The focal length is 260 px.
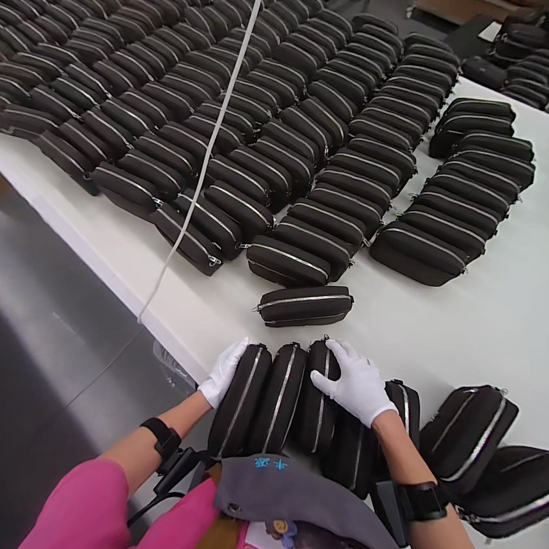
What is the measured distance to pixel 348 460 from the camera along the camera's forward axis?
1.408ft

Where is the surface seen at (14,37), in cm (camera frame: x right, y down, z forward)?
(-90.7, -82.5, 90.1)

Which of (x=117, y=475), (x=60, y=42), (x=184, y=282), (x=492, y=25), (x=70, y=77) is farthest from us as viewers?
(x=492, y=25)

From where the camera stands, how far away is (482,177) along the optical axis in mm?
643

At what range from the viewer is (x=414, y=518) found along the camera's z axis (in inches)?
13.12

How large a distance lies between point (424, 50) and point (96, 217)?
3.900ft

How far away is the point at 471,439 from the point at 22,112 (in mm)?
1342

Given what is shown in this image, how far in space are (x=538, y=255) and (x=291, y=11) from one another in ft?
4.196

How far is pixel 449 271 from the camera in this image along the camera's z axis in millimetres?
584

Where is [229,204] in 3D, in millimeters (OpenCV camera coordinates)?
(-111, -171, 630)

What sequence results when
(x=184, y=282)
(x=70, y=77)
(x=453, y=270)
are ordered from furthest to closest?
1. (x=70, y=77)
2. (x=184, y=282)
3. (x=453, y=270)

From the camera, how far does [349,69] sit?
837 millimetres

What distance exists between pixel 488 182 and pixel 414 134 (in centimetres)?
22.7

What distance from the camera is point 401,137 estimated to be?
2.366 feet

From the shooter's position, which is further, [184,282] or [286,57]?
[286,57]

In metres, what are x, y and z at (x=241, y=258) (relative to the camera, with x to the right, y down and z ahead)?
(-0.089, -0.043, 0.692)

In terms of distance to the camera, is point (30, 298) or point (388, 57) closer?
point (388, 57)

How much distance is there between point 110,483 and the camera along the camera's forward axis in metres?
0.273

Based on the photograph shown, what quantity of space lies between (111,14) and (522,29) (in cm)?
175.1

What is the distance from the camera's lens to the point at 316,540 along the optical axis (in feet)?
0.758

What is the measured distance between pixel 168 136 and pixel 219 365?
65.7cm

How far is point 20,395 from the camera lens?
1.405 m

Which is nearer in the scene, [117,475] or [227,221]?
[117,475]
